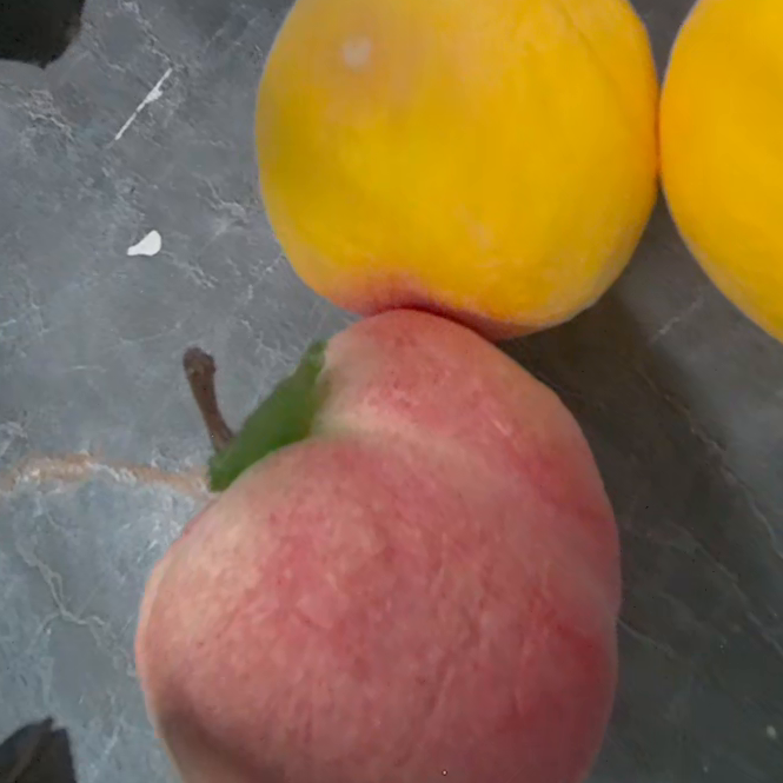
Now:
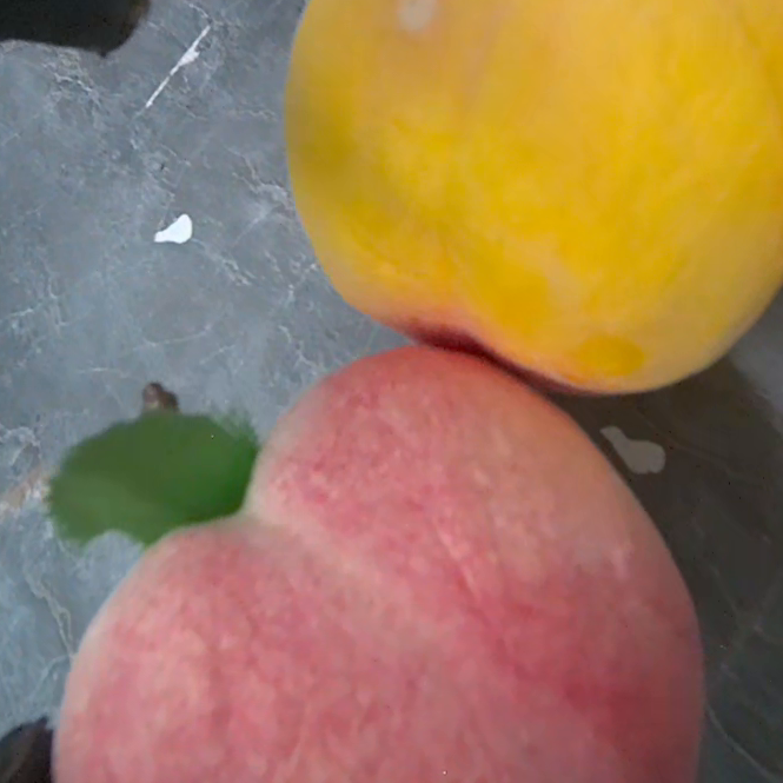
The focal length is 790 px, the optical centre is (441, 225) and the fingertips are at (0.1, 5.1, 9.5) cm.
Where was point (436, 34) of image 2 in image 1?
[373, 67]
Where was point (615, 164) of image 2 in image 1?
[502, 153]
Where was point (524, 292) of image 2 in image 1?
[444, 253]
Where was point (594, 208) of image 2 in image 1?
[490, 187]
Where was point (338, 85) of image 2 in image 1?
[300, 108]
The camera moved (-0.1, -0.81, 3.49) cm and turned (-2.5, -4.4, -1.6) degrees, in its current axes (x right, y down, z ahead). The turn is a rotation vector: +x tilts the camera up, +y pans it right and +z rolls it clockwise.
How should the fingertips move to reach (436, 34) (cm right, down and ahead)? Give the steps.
Same point in image 1: (373, 67)
Lens distortion: small
Without the rotation = (373, 67) rotated by (2.5, 4.4, 1.6) degrees = (438, 30)
Parallax in y = 30 - 34 = -4 px, too small to triangulate
Depth by eye ~ 9.3 cm
Right of the camera ~ -0.1 cm
Down from the camera ~ -2.1 cm
From the fingertips = (right, down, depth) - fingertips = (-0.1, -2.1, 9.3) - (0.1, 5.1, 9.5) = (-0.2, -7.2, -0.2) cm
Between the fingers? no
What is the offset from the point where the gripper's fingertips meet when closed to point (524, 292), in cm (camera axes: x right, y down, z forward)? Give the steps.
Same point in image 1: (444, 253)
Lens distortion: small
Without the rotation = (444, 253) rotated by (2.5, 4.4, 1.6) degrees = (504, 219)
Parallax in y = 219 - 292 = -73 px
Pixels from centre = 219 - 225 = -6 px
Depth = (focal length * move down - pixels from centre * move ahead) / parallax = (790 * (-0.81) - (-6) * 3.49) / (-73) = (-639.9 - (-20.94)) / (-73) = -618.96 / (-73) = 8.5 cm
Right of the camera = (x - centre x) * depth / focal length = (524 - 441) * 8.5 / 790 = 0.9 cm
Down from the camera = (y - centre y) * depth / focal length = (292 - 225) * 8.5 / 790 = 0.7 cm
From the fingertips = (right, down, depth) - fingertips = (0.9, 0.7, 8.5) - (0.1, 5.1, 9.5) = (0.8, -4.4, -1.0) cm
Between the fingers? no
